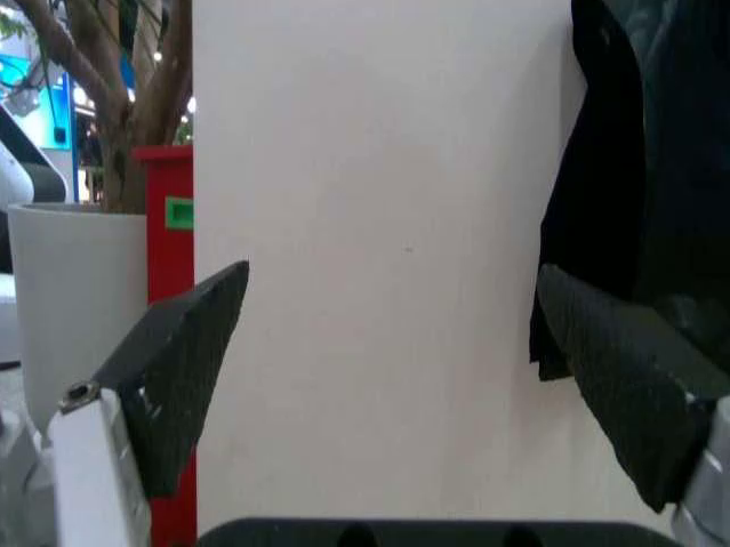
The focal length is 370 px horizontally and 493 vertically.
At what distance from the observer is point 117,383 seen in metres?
0.07

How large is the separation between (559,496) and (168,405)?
0.51 m

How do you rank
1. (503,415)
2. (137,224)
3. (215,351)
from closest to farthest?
(215,351) < (503,415) < (137,224)

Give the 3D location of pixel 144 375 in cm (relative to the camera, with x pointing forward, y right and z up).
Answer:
(7.2, -4.3, -1.5)

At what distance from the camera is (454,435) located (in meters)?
0.47

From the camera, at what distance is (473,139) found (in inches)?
16.76

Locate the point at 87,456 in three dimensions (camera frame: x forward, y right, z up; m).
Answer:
(0.061, -0.047, -0.023)

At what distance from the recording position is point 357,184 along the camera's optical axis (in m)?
0.44

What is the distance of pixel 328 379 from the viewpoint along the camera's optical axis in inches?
18.61

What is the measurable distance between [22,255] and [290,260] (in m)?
0.57

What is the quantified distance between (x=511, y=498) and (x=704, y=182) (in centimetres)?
33.4

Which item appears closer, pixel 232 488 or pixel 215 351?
pixel 215 351

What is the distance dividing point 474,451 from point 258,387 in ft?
0.93

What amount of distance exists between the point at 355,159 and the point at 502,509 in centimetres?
37.8

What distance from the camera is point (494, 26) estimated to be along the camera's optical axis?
0.41 metres

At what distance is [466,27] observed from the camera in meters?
0.41

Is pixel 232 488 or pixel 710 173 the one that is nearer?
pixel 710 173

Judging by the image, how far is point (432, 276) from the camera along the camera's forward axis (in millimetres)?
447

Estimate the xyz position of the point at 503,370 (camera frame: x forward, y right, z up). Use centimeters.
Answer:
(45.1, 16.9, -8.9)

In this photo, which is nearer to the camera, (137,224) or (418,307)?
(418,307)

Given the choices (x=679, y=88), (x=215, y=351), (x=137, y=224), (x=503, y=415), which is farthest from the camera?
(x=137, y=224)

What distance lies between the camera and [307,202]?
0.45 metres

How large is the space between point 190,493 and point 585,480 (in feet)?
2.04
